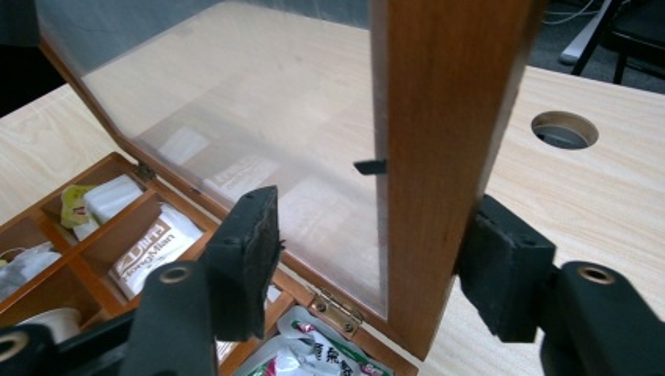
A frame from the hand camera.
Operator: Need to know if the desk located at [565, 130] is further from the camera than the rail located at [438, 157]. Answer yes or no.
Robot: Yes.
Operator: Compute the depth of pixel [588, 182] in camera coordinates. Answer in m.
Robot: About 0.248 metres.
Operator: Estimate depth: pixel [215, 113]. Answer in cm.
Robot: About 10.1 centimetres.
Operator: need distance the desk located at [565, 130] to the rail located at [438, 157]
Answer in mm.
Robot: About 304 millimetres.
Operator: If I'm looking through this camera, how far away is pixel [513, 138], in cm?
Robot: About 28.5 centimetres.
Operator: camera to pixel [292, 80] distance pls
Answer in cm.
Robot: About 6.9 centimetres.
